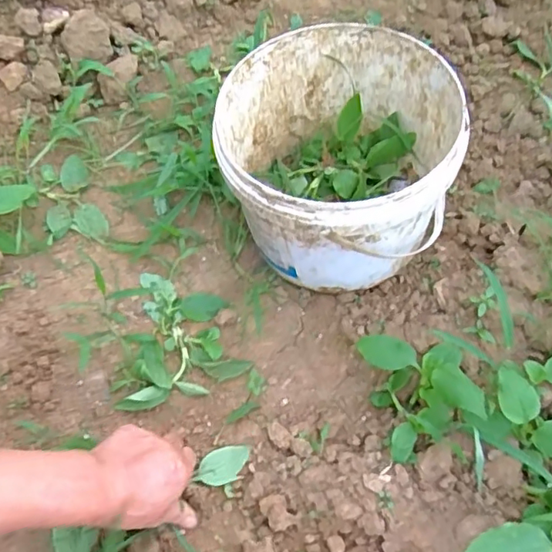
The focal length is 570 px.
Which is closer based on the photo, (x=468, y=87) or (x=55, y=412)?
(x=55, y=412)

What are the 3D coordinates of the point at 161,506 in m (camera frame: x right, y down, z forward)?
(-0.092, 0.185, 0.455)

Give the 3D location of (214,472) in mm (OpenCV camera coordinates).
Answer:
(-58, 187, 540)

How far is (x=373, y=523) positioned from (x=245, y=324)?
0.240 meters

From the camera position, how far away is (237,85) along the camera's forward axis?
0.572m

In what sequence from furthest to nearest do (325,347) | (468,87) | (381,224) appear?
(468,87)
(325,347)
(381,224)

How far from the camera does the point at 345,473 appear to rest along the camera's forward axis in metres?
0.523

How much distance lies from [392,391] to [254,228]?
0.714 feet

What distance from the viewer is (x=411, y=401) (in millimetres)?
566

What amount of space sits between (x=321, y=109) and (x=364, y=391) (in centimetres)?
32.6

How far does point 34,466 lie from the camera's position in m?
0.385

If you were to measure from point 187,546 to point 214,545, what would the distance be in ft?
0.080

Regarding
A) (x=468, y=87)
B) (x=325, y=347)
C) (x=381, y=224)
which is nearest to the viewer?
(x=381, y=224)

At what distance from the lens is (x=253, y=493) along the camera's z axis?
1.728ft

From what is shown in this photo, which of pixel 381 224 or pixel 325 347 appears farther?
pixel 325 347

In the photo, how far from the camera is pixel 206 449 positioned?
55.4 centimetres

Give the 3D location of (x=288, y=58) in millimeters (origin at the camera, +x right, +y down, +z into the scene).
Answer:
(13, -228, 593)

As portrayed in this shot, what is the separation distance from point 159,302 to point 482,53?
1.874 ft

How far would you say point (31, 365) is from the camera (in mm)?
583

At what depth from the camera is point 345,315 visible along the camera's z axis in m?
0.624

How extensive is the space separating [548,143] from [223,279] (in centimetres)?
42.7

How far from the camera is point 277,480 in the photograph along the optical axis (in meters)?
0.534

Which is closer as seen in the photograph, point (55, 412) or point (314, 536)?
point (314, 536)
